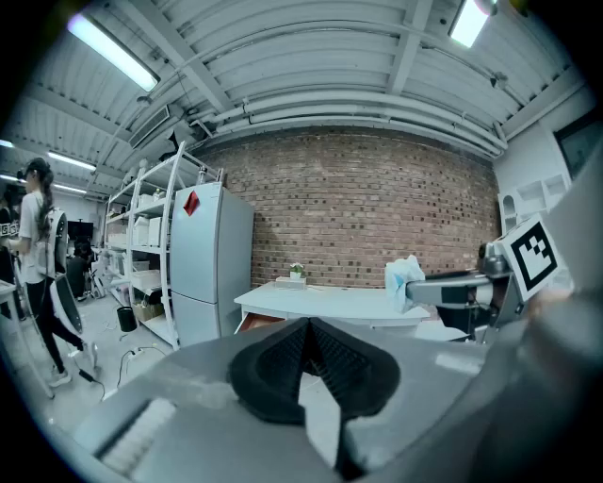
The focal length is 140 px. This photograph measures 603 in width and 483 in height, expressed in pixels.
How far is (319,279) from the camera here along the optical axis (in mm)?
1293

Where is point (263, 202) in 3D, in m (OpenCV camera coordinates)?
(-0.429, -0.435, 1.407)

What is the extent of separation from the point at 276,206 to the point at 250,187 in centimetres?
40.3

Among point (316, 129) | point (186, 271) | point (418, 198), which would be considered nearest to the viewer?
point (186, 271)

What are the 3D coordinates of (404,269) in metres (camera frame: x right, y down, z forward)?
(0.128, 0.032, 0.158)

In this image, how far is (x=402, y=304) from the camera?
150mm

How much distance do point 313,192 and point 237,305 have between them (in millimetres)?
1240

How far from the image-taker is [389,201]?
1.20 m

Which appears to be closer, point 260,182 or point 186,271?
point 186,271

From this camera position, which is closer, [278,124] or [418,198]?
[418,198]

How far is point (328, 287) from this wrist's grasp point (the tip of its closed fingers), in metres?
1.20

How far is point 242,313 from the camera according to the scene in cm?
85.1

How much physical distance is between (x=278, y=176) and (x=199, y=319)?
146.4 cm

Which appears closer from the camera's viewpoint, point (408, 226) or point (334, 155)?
point (408, 226)

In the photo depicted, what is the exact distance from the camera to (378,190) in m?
1.22

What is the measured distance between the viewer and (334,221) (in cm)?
128.2

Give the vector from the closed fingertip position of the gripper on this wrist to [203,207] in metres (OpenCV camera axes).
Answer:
(-0.701, -0.309, 0.730)

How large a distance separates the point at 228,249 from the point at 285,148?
1225 mm

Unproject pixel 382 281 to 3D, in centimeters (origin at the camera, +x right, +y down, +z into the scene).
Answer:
(71.4, 34.6, 119.3)

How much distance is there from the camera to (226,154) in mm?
1524

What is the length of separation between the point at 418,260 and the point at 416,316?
726 millimetres

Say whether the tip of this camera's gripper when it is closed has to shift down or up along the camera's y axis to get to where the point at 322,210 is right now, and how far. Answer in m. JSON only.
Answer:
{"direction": "up", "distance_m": 0.367}

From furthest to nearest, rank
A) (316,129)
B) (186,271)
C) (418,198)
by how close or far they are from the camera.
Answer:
(316,129) > (418,198) > (186,271)

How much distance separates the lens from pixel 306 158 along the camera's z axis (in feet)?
4.41

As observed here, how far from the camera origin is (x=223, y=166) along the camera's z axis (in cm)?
151.9

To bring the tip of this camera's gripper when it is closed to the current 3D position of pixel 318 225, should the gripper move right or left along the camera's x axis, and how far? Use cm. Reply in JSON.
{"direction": "right", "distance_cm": 12.5}

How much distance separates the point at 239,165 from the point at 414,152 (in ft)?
6.57
